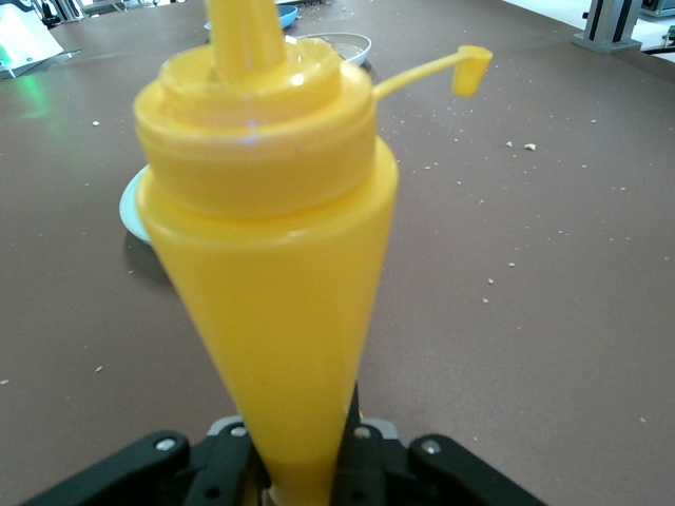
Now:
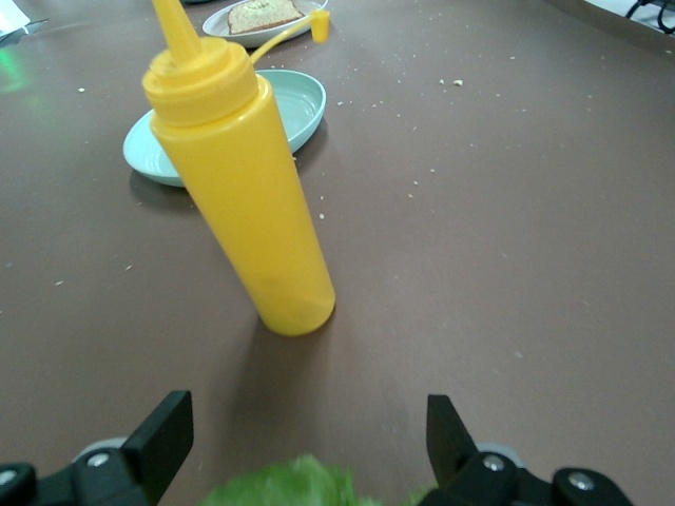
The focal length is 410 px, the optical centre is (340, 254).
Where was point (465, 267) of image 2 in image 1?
[582, 433]
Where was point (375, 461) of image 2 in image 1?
out of view
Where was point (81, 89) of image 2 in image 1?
[96, 122]
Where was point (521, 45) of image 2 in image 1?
[601, 106]
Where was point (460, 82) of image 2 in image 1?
[533, 146]
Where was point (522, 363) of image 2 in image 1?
out of view
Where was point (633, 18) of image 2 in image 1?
out of view
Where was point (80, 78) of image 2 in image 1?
[98, 110]
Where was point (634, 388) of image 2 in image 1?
out of view
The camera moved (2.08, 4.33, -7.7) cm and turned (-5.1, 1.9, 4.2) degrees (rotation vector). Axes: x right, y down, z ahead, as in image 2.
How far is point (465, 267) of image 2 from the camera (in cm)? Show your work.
Same point in image 1: (582, 433)
Lens distortion: small
Without the rotation = (582, 433) rotated by (5.1, -1.9, -4.2) degrees = (567, 372)
Disparity in y = 372 - 267 = 105 px
Pixels from centre = 372 - 254 = 118 px
Depth = (focal length × move down - pixels from centre × move ahead) / disparity = (410 × 4.33 - 118 × (-7.7)) / 105 = (1775.3 - (-908.6)) / 105 = 2683.9 / 105 = 25.6 cm
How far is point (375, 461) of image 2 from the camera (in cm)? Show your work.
Same point in image 1: out of view, so can't triangulate
Depth ≈ 18.3 cm
